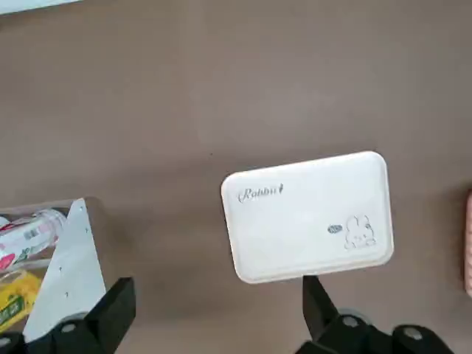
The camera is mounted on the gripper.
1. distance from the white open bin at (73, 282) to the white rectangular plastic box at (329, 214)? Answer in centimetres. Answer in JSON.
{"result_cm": 47.1}
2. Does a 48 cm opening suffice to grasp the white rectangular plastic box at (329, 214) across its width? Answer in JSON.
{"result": true}
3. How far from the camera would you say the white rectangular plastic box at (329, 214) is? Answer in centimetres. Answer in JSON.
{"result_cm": 54.4}
